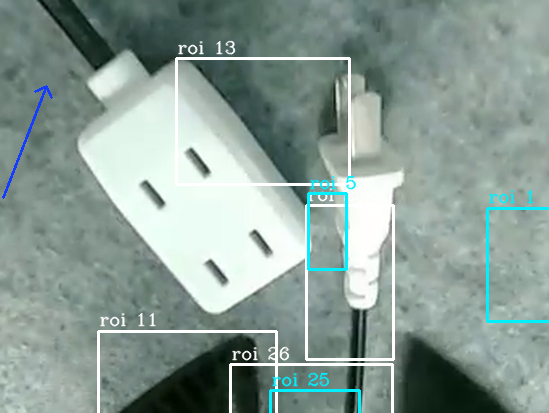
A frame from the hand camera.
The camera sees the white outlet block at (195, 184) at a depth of 0.149 m.
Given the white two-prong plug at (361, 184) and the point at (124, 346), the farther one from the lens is the point at (124, 346).
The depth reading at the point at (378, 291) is 0.176 m.
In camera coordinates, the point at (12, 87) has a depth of 0.164 m.
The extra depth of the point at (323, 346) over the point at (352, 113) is 0.033 m.
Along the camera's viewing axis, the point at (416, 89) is 0.159 m out.
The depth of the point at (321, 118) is 0.163 m.
